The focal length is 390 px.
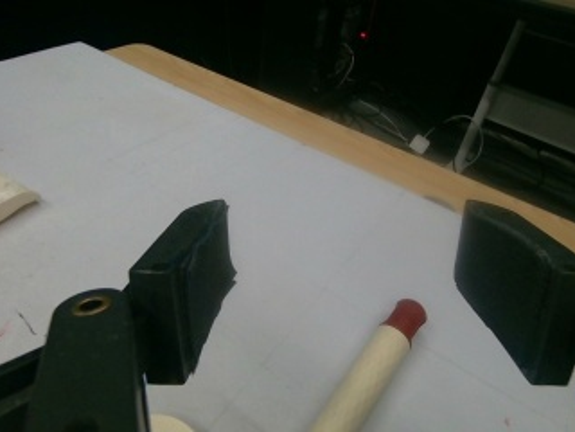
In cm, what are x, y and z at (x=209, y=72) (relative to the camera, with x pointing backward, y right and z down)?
(-58.7, -11.5, -21.2)

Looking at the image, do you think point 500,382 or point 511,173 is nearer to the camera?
point 500,382

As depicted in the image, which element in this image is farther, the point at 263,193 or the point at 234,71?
the point at 234,71

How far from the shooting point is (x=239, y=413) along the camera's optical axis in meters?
0.215

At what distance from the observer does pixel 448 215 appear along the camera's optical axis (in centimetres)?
35.4

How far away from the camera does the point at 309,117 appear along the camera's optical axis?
0.511 meters

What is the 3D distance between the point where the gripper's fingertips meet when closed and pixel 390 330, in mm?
144

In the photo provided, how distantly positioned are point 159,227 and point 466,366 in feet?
0.800

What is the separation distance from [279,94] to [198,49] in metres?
0.385

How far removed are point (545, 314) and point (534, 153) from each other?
78.12 inches

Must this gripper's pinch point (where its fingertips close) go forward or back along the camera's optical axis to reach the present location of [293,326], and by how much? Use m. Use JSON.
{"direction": "forward", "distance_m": 0.145}

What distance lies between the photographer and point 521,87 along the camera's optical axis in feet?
4.516

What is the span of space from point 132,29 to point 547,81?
4.569 feet

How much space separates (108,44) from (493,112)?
136.6 centimetres

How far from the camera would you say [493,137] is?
1.724 meters

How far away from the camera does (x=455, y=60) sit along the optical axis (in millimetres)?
1579

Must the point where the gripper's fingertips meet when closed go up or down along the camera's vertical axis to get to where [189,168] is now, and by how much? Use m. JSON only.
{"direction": "up", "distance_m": 0.052}

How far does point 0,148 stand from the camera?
37.7 centimetres

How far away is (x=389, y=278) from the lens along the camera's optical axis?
29.3cm

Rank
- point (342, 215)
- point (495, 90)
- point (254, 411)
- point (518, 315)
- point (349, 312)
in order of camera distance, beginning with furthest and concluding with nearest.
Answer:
point (495, 90) > point (342, 215) > point (349, 312) > point (254, 411) > point (518, 315)

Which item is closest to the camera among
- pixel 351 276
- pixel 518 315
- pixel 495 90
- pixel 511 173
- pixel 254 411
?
pixel 518 315

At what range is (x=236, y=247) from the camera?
30.6cm

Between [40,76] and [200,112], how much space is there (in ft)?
0.684

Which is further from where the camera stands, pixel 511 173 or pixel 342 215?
pixel 511 173

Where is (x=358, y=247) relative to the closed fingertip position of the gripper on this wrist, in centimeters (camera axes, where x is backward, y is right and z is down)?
(-20.3, 4.2, 1.9)

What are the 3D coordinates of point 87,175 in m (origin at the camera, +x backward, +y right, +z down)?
(-0.357, -0.177, -0.036)

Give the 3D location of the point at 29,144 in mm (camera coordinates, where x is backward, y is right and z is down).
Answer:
(-386, -245, -68)
